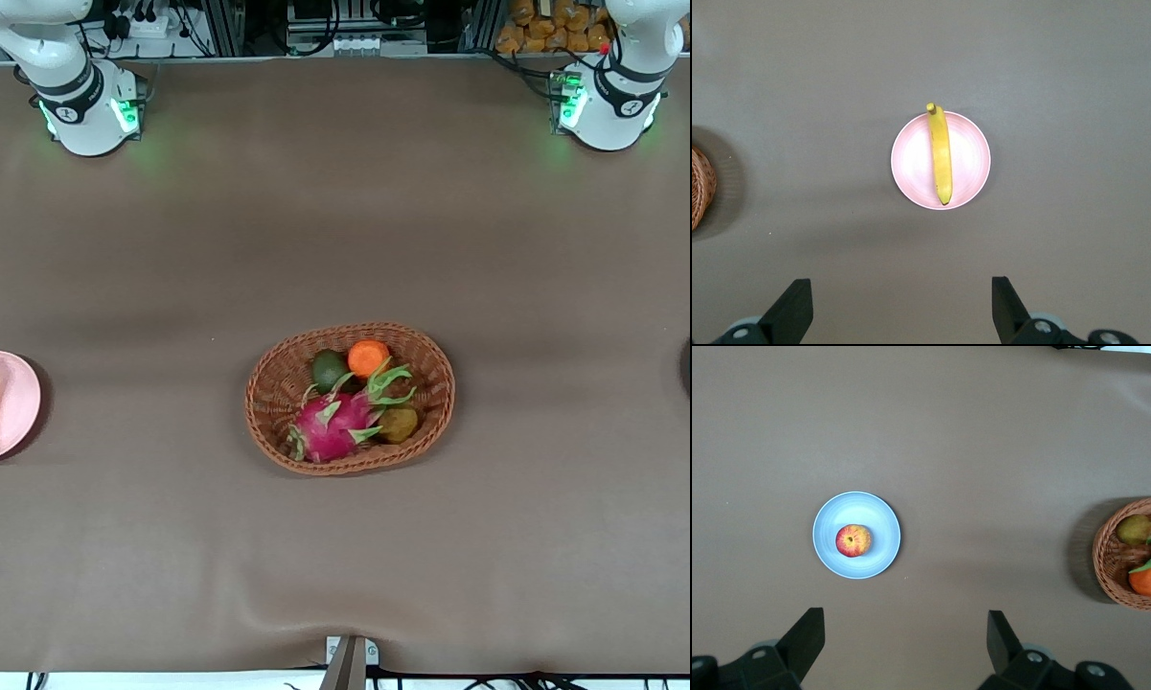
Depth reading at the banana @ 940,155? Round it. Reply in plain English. From the viewpoint of this photo, the banana @ 940,155 is 57cm away.
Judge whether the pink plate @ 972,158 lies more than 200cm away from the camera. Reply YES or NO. NO
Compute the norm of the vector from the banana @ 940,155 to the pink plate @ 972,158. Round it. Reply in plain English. The banana @ 940,155 and the pink plate @ 972,158 sit about 8cm from each other.
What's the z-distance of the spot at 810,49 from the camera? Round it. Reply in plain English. Seen from the camera, the spot at 810,49 lies at a depth of 62cm.
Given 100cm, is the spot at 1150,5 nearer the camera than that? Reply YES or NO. YES
